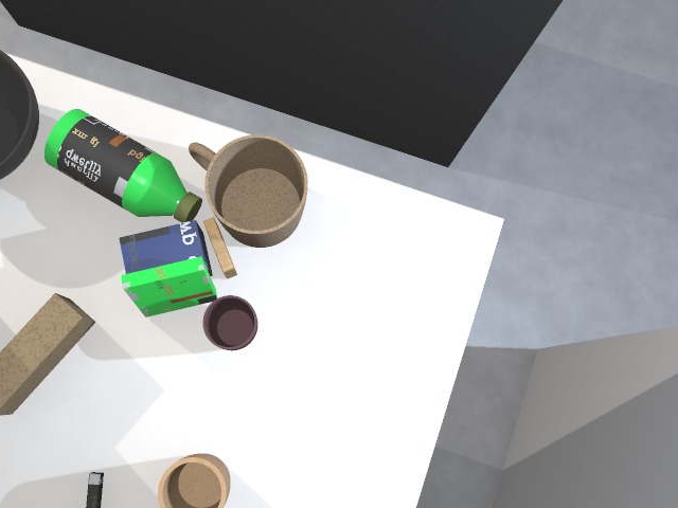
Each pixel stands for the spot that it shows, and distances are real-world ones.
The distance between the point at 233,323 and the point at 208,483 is 15.1 cm.
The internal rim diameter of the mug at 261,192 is 8.7 cm.
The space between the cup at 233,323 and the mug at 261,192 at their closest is 5.4 cm.
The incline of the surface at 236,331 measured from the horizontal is 0 degrees.
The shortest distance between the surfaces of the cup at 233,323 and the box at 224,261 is 2.5 cm.
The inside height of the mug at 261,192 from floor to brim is 7.8 cm.
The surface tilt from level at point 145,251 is 0 degrees.
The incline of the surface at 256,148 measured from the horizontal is 88 degrees.
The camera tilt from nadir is 11 degrees.
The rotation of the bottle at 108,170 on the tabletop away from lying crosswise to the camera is 30 degrees.
